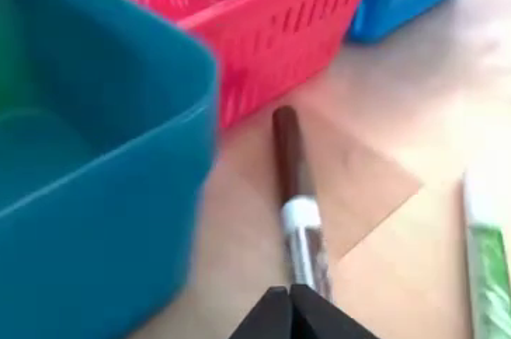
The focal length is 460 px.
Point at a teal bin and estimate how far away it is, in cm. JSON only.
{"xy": [6, 70], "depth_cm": 16.3}
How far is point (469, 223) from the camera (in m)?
0.14
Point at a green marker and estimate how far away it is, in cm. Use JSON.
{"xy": [496, 332], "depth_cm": 11.5}
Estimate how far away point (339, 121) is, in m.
0.18
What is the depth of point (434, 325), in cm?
12.6
